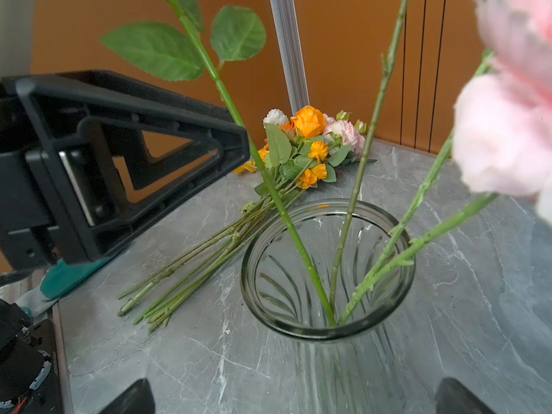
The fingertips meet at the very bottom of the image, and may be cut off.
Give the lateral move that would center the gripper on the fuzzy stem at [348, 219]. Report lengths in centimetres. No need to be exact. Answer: 3 centimetres to the right
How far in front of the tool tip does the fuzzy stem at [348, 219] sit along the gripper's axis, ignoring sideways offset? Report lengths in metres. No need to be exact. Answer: 0.12 metres
